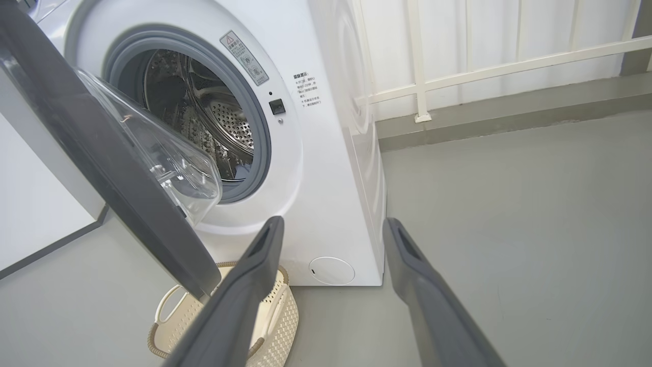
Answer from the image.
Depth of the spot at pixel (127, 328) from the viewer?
I'd estimate 680 mm.
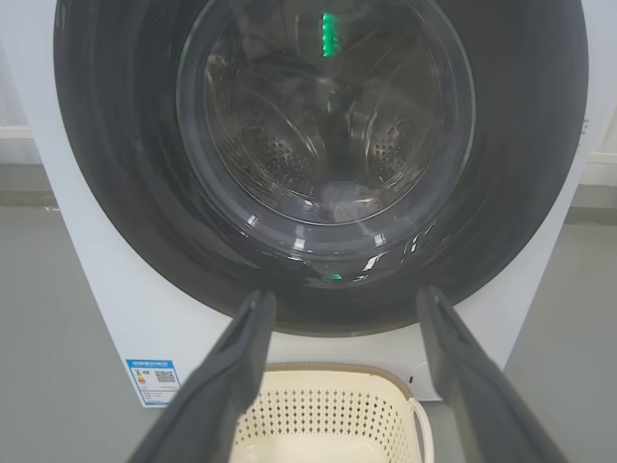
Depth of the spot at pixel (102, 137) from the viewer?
I'd estimate 345 mm.
